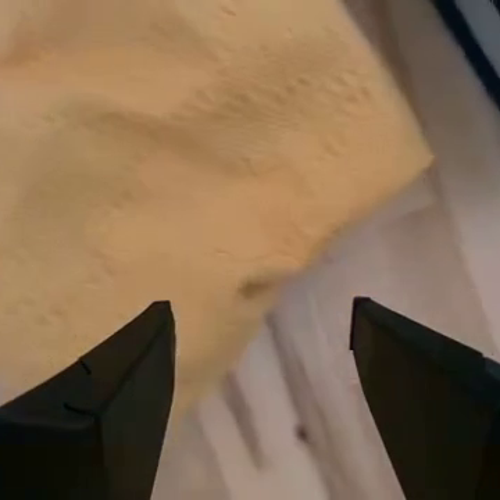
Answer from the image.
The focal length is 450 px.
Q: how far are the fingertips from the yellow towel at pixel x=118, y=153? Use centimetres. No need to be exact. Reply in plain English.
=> Distance is 14 centimeters.
